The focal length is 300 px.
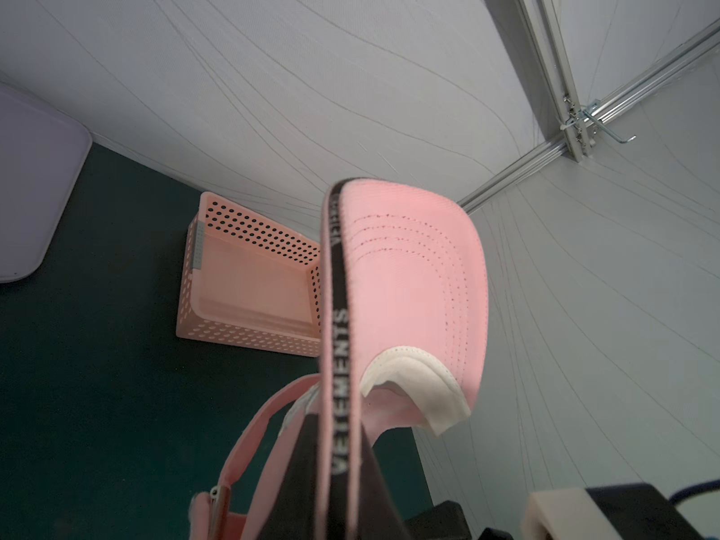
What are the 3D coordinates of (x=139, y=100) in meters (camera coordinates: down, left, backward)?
(-0.244, 0.339, -0.427)

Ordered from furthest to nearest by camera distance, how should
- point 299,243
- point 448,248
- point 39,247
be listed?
point 299,243, point 39,247, point 448,248

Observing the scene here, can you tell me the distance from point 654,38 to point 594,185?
237 mm

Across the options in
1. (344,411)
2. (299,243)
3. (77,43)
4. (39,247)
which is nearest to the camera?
(344,411)

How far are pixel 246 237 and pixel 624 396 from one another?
0.71m

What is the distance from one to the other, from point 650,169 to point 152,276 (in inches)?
35.09

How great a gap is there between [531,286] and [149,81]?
2.598 ft

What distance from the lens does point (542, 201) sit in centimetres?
72.8

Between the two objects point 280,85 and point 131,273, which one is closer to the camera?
point 131,273

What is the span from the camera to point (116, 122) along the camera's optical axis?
44.2 centimetres

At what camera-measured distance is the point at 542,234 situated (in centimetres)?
71.0

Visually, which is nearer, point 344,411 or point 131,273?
point 344,411

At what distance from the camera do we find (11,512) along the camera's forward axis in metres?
0.23

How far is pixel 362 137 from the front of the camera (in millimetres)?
586

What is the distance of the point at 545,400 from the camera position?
0.63 m

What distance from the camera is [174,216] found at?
1.595 ft

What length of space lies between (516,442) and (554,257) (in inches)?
14.25

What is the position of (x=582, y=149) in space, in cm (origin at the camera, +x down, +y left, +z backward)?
(-24.0, -46.5, -68.1)

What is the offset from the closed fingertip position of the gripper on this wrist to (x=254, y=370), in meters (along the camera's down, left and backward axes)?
(0.102, 0.162, -0.377)

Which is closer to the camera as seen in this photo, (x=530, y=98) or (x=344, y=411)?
(x=344, y=411)

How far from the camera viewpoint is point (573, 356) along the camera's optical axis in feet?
2.03

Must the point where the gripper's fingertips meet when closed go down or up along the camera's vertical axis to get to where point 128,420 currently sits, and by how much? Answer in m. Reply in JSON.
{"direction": "down", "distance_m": 0.111}

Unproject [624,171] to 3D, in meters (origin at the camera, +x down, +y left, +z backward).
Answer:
(-0.183, -0.518, -0.644)

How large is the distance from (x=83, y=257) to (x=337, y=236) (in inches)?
17.51

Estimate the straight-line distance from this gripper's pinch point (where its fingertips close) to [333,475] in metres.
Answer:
0.04

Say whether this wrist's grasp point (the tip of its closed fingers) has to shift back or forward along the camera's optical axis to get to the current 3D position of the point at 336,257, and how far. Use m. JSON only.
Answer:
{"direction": "back", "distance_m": 0.020}

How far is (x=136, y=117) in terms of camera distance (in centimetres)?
44.4
